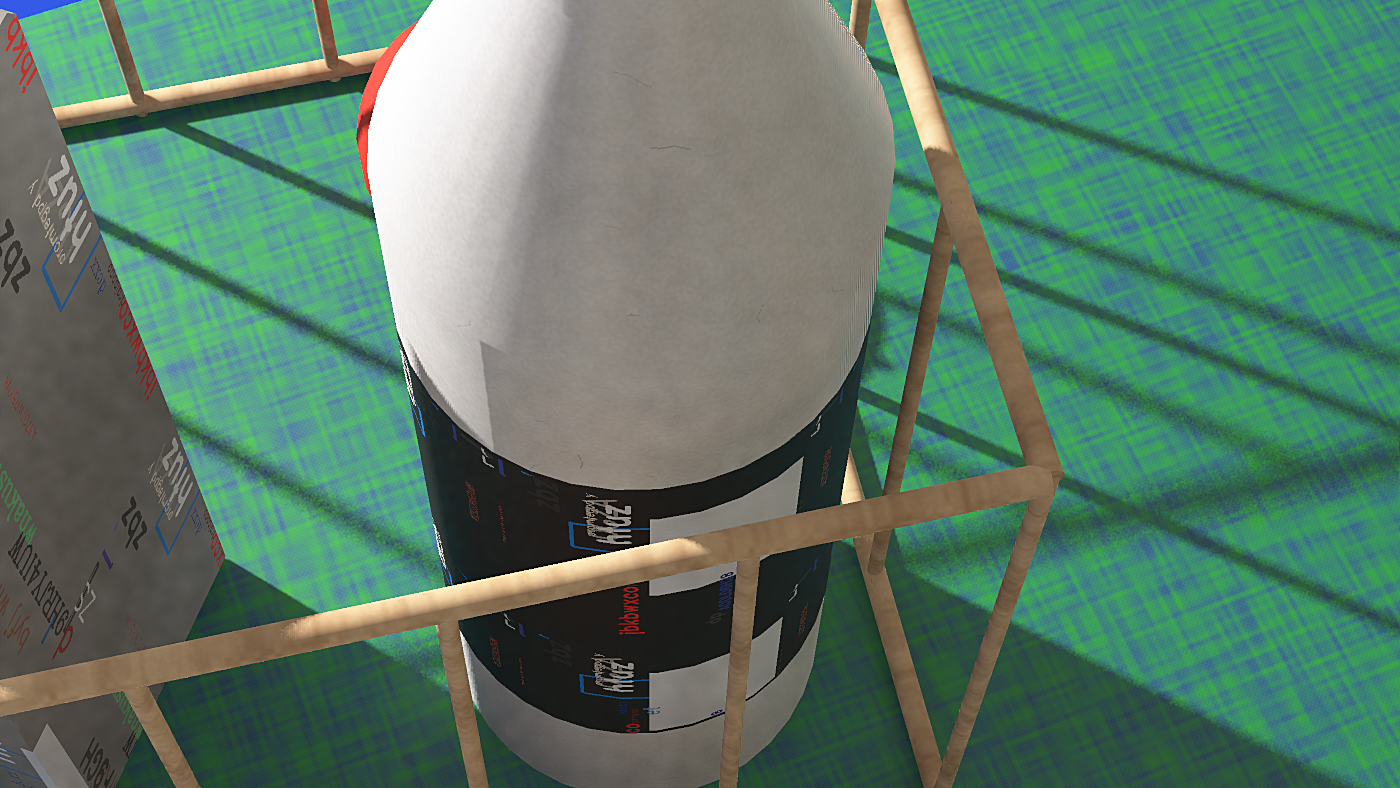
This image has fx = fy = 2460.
How far is point (93, 487) from me, looking through this camera? Use a full sentence.
The camera depth at point (93, 487) is 43.7 cm.
point (527, 39) further from lens than point (628, 450)
Answer yes or no.
no
How far back from the lens is point (694, 528)? Use a full sentence.
The camera is separated from point (694, 528) by 38.5 cm.
Estimate the distance between the camera and point (605, 687). Use a full sentence.
Measured from the camera, point (605, 687) is 44.6 cm away.
